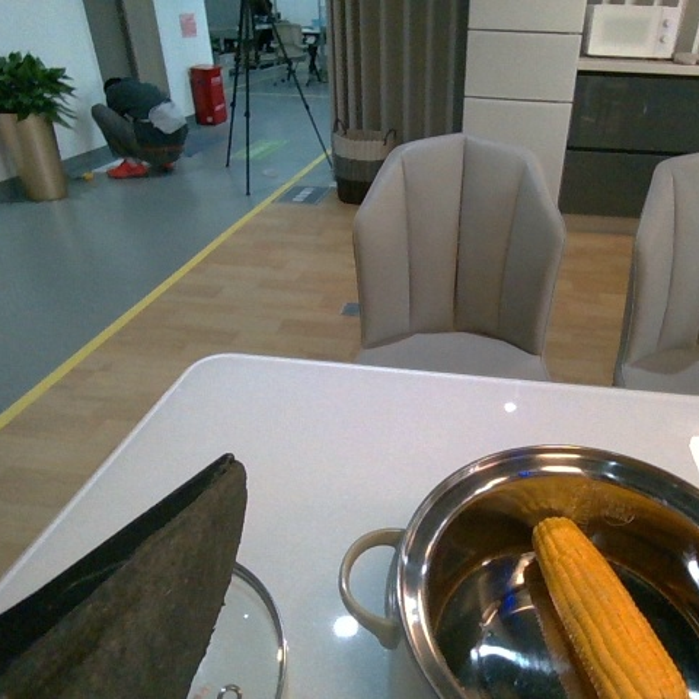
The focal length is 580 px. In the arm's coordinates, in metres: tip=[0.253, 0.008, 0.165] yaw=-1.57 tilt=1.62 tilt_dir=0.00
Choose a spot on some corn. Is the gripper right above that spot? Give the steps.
Corn: pixel (625, 661)
Spot straight below the gripper: below the image
Gap right in the image ≈ 0.117 m
Gap up in the image ≈ 0.141 m
Image right, in the arm's axes = (cos(yaw), sin(yaw)) = (cos(-1.57), sin(-1.57)) = (0.001, -1.000)
Image up, in the arm's axes = (-sin(yaw), cos(yaw)) = (1.000, 0.001)
Move = gap right × image right + gap up × image up = 0.117 × (0.001, -1.000) + 0.141 × (1.000, 0.001) = (0.141, -0.117) m
New position = tip + move = (0.253, 0.008) + (0.141, -0.117) = (0.394, -0.109) m
Distance to move = √(0.141² + (-0.117)²) = 0.183 m
Lined up (within 0.02 m)? 0.183 ≥ 0.02, so no
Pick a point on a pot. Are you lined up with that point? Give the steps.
Pot: pixel (460, 626)
Spot straight below the gripper: below the image
Gap right in the image ≈ 0.024 m
Gap up in the image ≈ 0.194 m
Image right, in the arm's axes = (cos(yaw), sin(yaw)) = (cos(-1.57), sin(-1.57)) = (0.001, -1.000)
Image up, in the arm's axes = (-sin(yaw), cos(yaw)) = (1.000, 0.001)
Move = gap right × image right + gap up × image up = 0.024 × (0.001, -1.000) + 0.194 × (1.000, 0.001) = (0.194, -0.024) m
New position = tip + move = (0.253, 0.008) + (0.194, -0.024) = (0.447, -0.016) m
Distance to move = √(0.194² + (-0.024)²) = 0.195 m
Lined up (within 0.02 m)? 0.195 ≥ 0.02, so no
